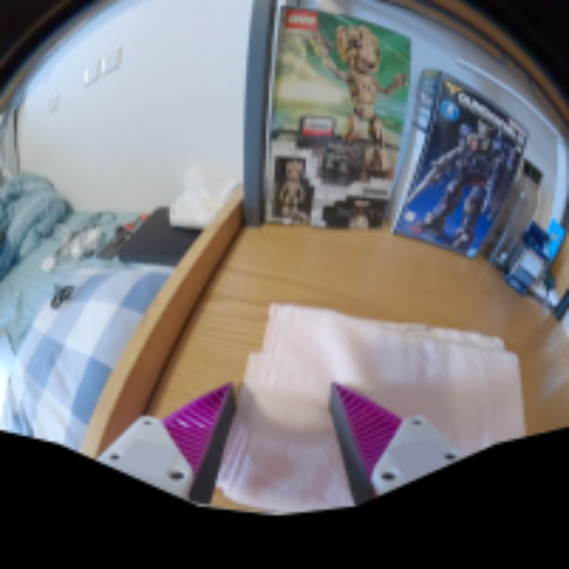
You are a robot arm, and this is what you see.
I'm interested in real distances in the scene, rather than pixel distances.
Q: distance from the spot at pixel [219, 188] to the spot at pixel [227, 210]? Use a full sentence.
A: The distance of the spot at pixel [219, 188] from the spot at pixel [227, 210] is about 230 millimeters.
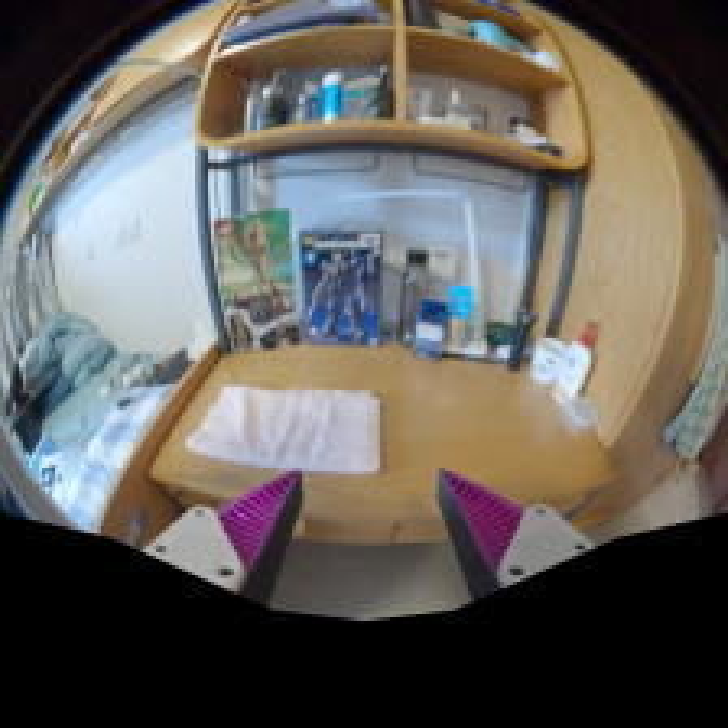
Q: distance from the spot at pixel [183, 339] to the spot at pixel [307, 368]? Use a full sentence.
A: The distance of the spot at pixel [183, 339] from the spot at pixel [307, 368] is about 667 millimeters.
